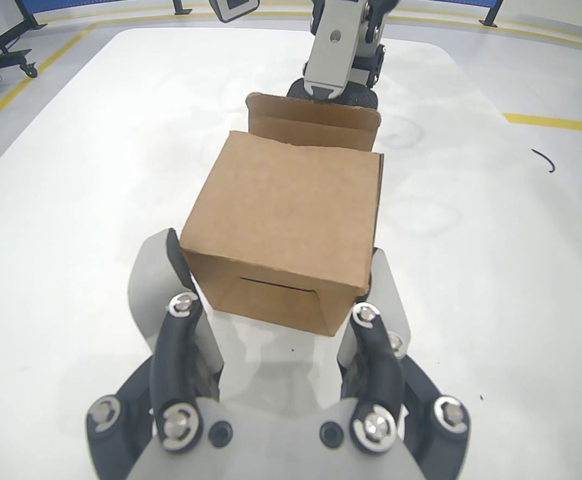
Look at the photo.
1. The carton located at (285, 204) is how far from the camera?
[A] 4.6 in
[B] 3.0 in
[A]
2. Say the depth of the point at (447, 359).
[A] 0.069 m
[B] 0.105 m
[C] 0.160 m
[C]
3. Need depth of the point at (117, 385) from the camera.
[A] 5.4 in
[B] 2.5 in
[A]
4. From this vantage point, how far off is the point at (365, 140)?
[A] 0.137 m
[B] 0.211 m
[A]
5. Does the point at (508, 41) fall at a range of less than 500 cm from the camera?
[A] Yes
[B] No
[A]
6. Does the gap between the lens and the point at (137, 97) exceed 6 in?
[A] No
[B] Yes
[B]
